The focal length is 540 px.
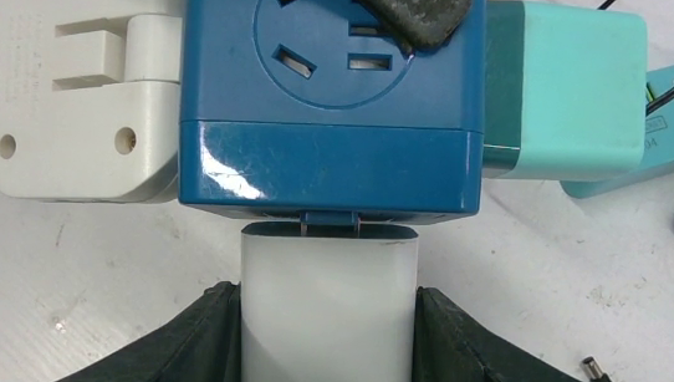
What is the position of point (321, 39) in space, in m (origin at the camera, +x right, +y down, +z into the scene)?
(-0.003, -0.028, 0.102)

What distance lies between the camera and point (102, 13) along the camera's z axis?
0.118 m

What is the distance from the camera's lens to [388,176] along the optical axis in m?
0.100

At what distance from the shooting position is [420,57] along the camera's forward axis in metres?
0.102

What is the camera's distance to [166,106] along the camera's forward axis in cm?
11.4

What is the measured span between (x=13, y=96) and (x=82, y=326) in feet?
0.522

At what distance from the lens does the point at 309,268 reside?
118 millimetres

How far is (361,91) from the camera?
0.332ft

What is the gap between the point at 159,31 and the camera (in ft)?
0.376

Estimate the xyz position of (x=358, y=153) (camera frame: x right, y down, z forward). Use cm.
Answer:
(0.4, -0.7, 10.0)

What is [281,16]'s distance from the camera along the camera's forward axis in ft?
0.335

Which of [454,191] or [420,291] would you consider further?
[420,291]

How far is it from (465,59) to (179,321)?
0.076 meters

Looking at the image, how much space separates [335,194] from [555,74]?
0.204ft

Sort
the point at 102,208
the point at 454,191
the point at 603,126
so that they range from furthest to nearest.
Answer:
the point at 102,208, the point at 603,126, the point at 454,191

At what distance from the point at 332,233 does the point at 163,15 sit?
5.8 cm

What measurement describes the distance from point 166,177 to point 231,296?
0.032 meters

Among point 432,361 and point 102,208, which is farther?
point 102,208

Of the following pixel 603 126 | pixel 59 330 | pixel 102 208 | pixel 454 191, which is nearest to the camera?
pixel 454 191

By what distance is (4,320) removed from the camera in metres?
0.250

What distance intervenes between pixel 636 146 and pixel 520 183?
16.4 cm

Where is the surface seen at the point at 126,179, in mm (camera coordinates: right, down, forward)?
(-44, -2, 113)

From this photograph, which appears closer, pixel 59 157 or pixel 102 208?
pixel 59 157
